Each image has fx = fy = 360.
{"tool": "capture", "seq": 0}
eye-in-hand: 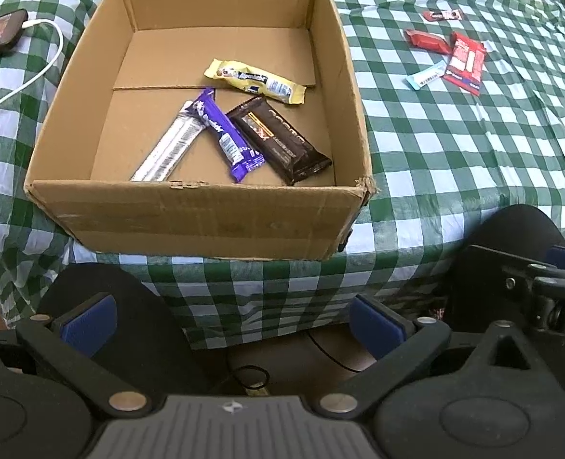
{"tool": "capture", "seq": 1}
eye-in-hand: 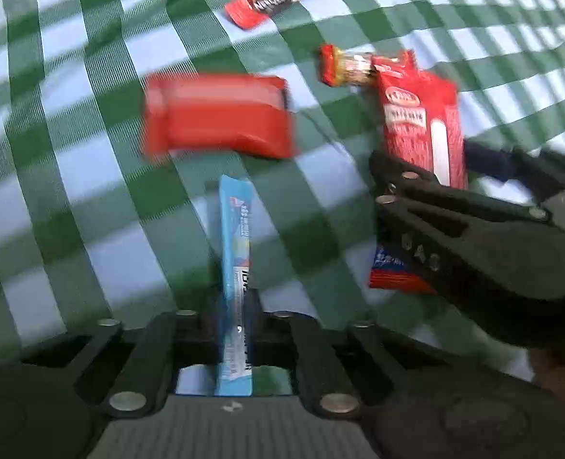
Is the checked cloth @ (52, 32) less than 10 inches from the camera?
Yep

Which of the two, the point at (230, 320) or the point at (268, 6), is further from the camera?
point at (268, 6)

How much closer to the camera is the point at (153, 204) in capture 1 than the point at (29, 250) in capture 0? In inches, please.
5.1

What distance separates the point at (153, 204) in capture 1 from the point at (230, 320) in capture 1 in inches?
2.7

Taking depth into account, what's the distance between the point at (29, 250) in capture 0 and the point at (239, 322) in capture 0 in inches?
11.3

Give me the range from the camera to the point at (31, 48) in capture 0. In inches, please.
11.6

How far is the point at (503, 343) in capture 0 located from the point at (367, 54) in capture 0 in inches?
20.3

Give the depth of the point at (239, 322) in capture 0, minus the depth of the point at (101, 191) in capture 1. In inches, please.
12.5

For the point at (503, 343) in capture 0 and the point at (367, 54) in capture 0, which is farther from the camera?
point at (367, 54) in capture 0

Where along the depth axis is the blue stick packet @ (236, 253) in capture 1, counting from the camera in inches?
5.8

